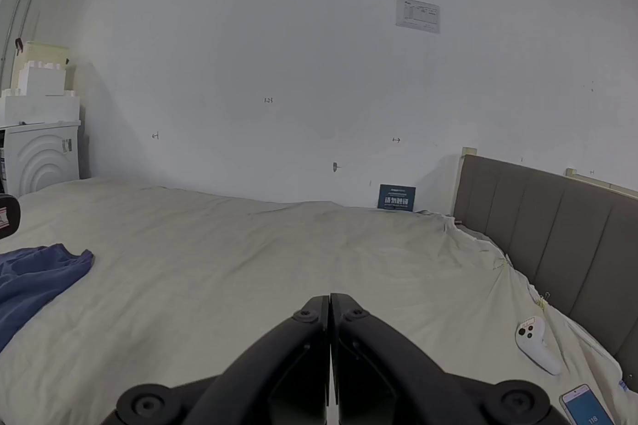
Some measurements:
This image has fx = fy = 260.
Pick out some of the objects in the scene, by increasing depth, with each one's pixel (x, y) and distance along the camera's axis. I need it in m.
- white game controller: [529, 334]; 0.335 m
- dark blue sign: [391, 197]; 1.238 m

